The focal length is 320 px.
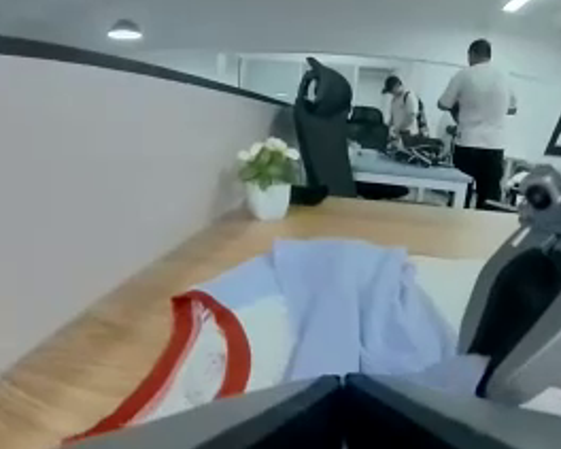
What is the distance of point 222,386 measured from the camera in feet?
0.708

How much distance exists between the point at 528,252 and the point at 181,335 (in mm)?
275

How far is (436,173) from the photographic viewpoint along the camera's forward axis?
1496mm

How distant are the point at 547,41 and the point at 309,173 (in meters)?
5.498

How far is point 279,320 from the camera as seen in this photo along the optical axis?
0.295m

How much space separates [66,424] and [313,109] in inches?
36.43

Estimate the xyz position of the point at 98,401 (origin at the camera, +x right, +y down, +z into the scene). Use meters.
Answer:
(-0.132, 0.123, 0.202)

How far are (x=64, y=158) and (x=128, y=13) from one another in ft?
21.260

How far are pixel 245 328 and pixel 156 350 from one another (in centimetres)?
7.8

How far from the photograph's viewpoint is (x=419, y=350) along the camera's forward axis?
0.783 ft

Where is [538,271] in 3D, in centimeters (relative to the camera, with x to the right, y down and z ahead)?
(14.8, 2.8, 14.8)

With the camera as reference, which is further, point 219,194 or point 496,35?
point 496,35

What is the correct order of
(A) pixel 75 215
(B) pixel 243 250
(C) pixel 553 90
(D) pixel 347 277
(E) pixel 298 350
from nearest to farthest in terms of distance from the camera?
(E) pixel 298 350
(A) pixel 75 215
(D) pixel 347 277
(B) pixel 243 250
(C) pixel 553 90

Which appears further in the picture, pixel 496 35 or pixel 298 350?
pixel 496 35

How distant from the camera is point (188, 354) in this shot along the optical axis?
25.0 centimetres

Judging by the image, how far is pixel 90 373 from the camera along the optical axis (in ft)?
0.744

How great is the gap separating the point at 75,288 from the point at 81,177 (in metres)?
0.107

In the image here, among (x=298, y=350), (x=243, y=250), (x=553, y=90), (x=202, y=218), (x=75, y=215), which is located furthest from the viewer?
(x=553, y=90)

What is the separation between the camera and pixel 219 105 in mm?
564

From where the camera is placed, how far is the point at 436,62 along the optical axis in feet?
14.010

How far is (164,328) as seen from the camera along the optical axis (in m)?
0.289

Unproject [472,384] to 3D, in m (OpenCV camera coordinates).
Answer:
(0.093, 0.081, 0.131)

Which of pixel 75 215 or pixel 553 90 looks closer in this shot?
pixel 75 215
